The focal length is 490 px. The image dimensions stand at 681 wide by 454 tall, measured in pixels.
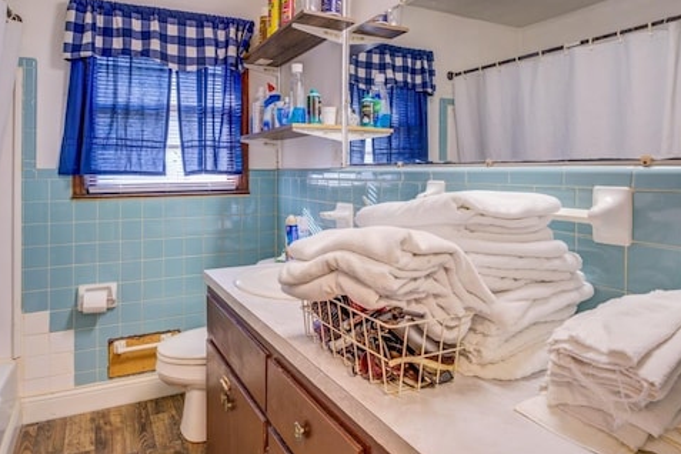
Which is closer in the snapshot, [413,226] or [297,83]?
[413,226]

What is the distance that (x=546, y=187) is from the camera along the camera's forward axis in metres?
1.14

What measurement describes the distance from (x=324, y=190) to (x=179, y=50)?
3.40ft

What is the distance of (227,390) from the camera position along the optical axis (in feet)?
4.75

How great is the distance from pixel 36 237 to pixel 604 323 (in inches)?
91.4

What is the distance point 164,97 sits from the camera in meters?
2.39

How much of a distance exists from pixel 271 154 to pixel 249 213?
35 centimetres

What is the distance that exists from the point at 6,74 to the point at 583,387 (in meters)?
2.30

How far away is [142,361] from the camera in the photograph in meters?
2.46

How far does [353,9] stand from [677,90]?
1268mm

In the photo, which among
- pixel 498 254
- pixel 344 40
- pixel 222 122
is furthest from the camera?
pixel 222 122

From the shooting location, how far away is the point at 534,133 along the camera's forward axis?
1173 millimetres

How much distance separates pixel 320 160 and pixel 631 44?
4.57ft

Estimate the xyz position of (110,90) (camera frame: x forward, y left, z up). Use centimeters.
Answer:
(225, 109, 64)

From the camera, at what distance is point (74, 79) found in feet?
7.14

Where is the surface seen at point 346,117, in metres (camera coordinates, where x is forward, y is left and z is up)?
(1.91, -0.02, 0.42)

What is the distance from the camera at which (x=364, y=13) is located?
1837 mm

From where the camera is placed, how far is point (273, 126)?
2254mm

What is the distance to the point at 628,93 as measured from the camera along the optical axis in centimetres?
100

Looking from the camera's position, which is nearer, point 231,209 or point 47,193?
point 47,193

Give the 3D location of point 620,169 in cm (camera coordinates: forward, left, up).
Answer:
(100, -54, 11)

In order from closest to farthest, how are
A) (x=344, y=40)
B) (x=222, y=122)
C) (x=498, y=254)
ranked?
(x=498, y=254)
(x=344, y=40)
(x=222, y=122)

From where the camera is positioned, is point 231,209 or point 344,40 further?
point 231,209
